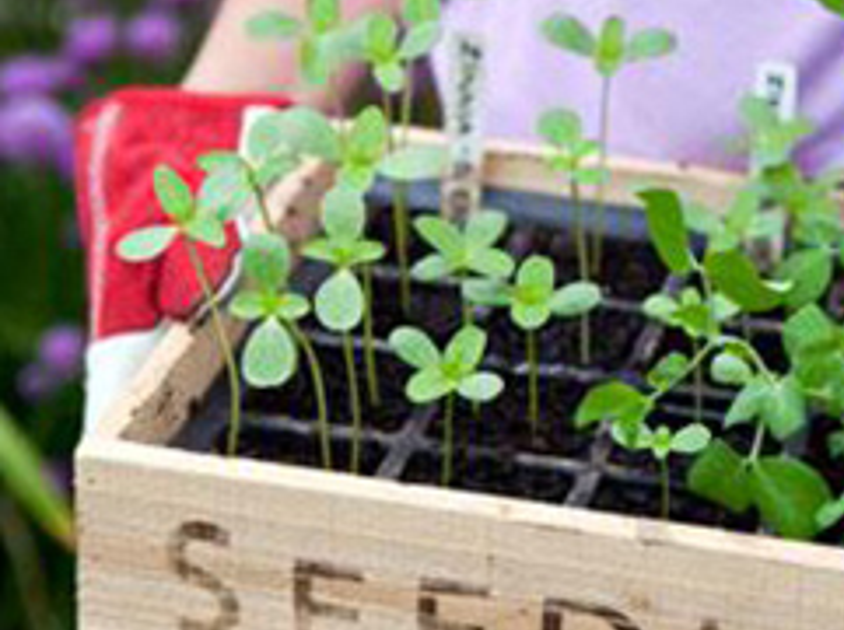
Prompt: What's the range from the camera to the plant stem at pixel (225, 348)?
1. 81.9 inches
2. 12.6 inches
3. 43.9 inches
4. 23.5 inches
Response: 3

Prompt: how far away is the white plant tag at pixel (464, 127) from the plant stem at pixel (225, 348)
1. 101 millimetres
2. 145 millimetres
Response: 2

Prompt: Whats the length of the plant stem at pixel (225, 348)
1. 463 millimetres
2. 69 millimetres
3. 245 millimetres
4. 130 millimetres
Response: 2

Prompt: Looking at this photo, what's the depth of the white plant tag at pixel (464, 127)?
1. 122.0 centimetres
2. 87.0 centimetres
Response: 1

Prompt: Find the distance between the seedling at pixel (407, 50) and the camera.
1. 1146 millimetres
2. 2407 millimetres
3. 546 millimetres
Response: 1

